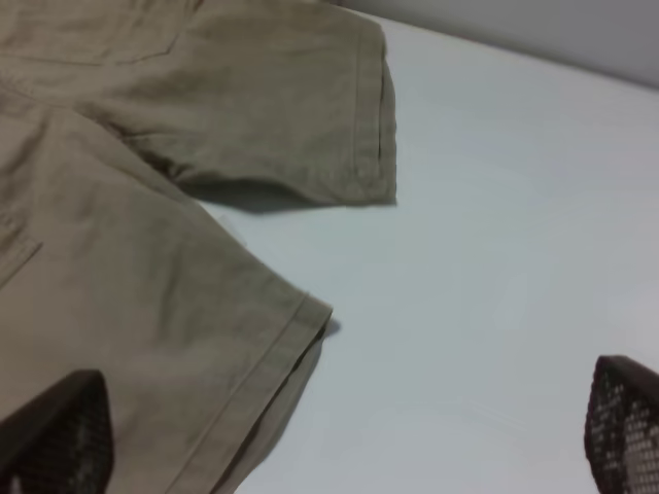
Work out whether the spot at (x=133, y=19) or the spot at (x=77, y=293) is the more distant one.
Answer: spot at (x=133, y=19)
How far back from the lens is the spot at (x=303, y=369)? Answer in inches. A rough figure will do. Number only.
Answer: 15
Find the distance between the spot at (x=445, y=39) and the camera. Answer in inches. A rough figure will do. Number only.
Answer: 25
How long would a straight line from the spot at (x=229, y=82) to the spot at (x=445, y=39) be? Answer in inches. A rough figure will do. Number only.
Answer: 9
How far is the spot at (x=133, y=19) located from the spot at (x=77, y=293)? Answer in inches. A rough figure will do. Number only.
Answer: 11
I need the depth offset of the spot at (x=229, y=82) relative to the spot at (x=274, y=241), please. Answer in inches. A rough figure will do. Number only.
Answer: 3
Give me the range from the camera to the spot at (x=508, y=413). Answer in inches. A rough figure will do. Number only.
Answer: 16
